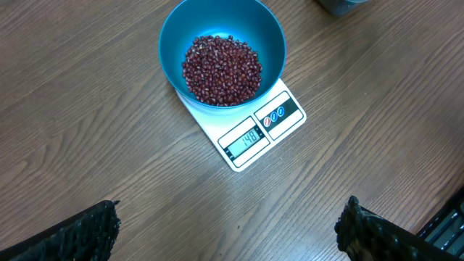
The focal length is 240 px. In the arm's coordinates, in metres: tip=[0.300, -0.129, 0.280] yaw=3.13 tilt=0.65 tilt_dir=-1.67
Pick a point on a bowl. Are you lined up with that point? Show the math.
Bowl: pixel (241, 18)
Spot straight below the gripper: (220, 185)
Offset right in the picture ~ 0.026 m
Offset up in the picture ~ 0.249 m
Picture right, in the arm's axes = (cos(yaw), sin(yaw)) = (cos(3.13), sin(3.13)) = (-1.000, 0.012)
Picture up, in the arm's axes = (-sin(yaw), cos(yaw)) = (-0.012, -1.000)
Move = offset right * picture right + offset up * picture up = 0.026 * (-1.000, 0.012) + 0.249 * (-0.012, -1.000) = (-0.029, -0.249) m
Goal = tip + move = (0.300, -0.129) + (-0.029, -0.249) = (0.271, -0.378) m
Distance to move = sqrt((-0.029)**2 + (-0.249)**2) = 0.251 m
Lined up (within 0.02 m)? 0.251 >= 0.02, so no
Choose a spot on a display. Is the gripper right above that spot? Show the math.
Display: pixel (245, 141)
Spot straight below the gripper: (220, 185)
Offset right in the picture ~ 0.038 m
Offset up in the picture ~ 0.069 m
Picture right, in the arm's axes = (cos(yaw), sin(yaw)) = (cos(3.13), sin(3.13)) = (-1.000, 0.012)
Picture up, in the arm's axes = (-sin(yaw), cos(yaw)) = (-0.012, -1.000)
Move = offset right * picture right + offset up * picture up = 0.038 * (-1.000, 0.012) + 0.069 * (-0.012, -1.000) = (-0.039, -0.069) m
Goal = tip + move = (0.300, -0.129) + (-0.039, -0.069) = (0.261, -0.198) m
Distance to move = sqrt((-0.039)**2 + (-0.069)**2) = 0.079 m
Lined up (within 0.02 m)? 0.079 >= 0.02, so no
